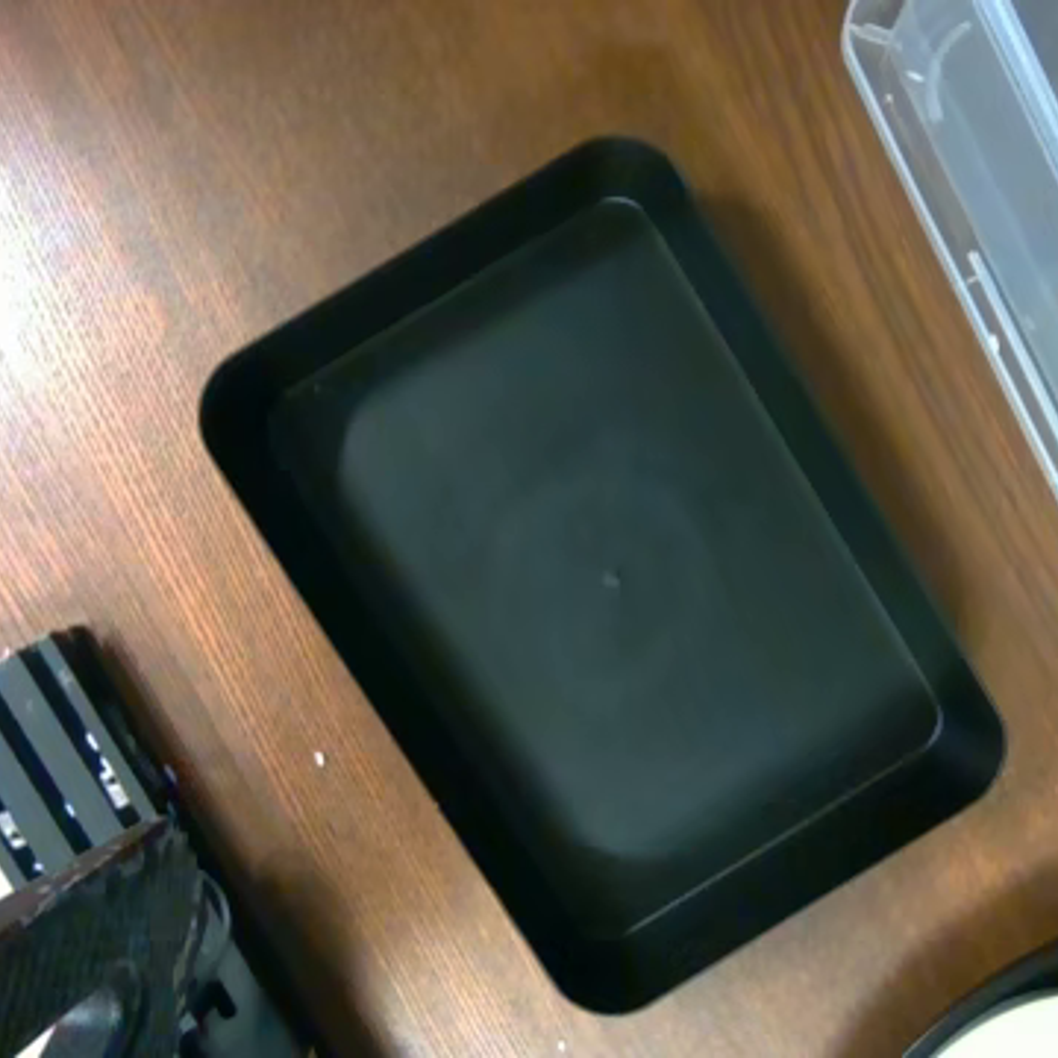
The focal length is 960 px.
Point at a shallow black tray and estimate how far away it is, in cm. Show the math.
Position in the image: (545, 486)
Opposite edges: (407, 254), (804, 904)
Size in pixels = √((804 − 407)² + (904 − 254)²) = 762 px
Actual size ≈ 27.9 cm
Distance = focal length × actual size ÷ size in pixels = 960 × 27.9 ÷ 762 = 35.1 cm
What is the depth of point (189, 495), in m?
0.36
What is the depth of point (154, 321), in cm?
35.6
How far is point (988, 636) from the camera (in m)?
0.38
